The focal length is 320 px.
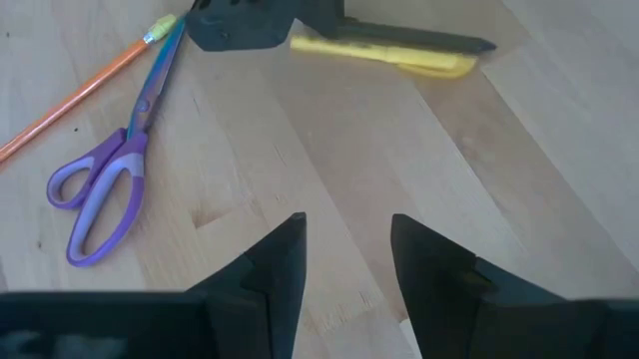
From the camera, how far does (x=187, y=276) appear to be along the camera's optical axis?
219mm

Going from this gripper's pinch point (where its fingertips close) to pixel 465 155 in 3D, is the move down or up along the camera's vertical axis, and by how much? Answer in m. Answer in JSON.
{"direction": "up", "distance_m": 0.034}

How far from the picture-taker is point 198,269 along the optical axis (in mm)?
219

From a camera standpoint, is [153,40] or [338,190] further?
[153,40]

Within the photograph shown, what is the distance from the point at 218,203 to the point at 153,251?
0.056 metres

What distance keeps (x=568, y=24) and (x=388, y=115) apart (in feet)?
0.496

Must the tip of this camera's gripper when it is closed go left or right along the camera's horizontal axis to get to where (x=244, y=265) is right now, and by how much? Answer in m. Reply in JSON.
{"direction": "left", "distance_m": 0.027}

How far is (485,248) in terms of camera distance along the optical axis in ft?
0.674

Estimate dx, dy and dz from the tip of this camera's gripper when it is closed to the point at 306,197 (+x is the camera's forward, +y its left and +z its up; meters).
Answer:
(0.116, 0.019, 0.005)

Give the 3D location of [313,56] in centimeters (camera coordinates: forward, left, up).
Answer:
(25.2, 0.4, 9.5)

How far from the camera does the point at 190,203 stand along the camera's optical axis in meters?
0.232

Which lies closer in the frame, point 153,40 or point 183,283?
point 183,283

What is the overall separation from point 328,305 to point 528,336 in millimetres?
174

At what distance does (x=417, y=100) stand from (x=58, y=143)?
0.281 metres

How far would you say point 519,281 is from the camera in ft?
0.208

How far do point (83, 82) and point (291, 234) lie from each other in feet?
0.914

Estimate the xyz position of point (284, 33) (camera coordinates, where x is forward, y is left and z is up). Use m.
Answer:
(0.170, 0.018, 0.076)

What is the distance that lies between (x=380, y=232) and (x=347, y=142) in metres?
0.068

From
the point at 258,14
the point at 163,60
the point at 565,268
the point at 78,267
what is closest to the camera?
the point at 258,14

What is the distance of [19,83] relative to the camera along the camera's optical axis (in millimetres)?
274

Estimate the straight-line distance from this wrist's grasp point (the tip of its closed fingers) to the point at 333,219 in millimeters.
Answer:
110

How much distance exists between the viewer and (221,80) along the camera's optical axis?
0.837 feet

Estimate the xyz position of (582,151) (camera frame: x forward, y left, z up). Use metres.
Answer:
(0.215, -0.177, 0.018)

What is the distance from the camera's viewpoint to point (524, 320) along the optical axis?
0.147 feet

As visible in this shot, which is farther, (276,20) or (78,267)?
(78,267)

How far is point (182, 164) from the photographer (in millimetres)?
240

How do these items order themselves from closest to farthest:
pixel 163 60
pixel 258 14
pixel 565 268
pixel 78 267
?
pixel 258 14
pixel 565 268
pixel 78 267
pixel 163 60
